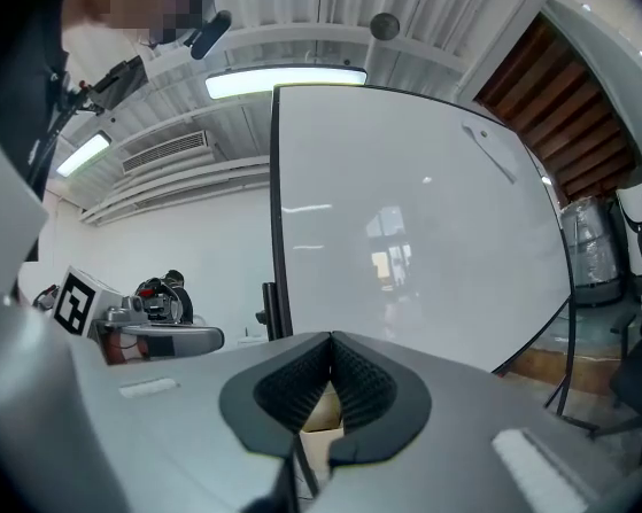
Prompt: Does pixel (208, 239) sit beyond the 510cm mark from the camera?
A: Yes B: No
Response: B

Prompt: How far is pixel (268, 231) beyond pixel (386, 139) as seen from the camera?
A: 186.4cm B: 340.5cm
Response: A

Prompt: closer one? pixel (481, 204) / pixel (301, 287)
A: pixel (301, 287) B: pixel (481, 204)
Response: A

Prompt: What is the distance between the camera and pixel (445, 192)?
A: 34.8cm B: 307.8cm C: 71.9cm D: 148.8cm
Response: A

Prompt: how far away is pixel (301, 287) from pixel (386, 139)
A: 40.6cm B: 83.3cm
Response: A

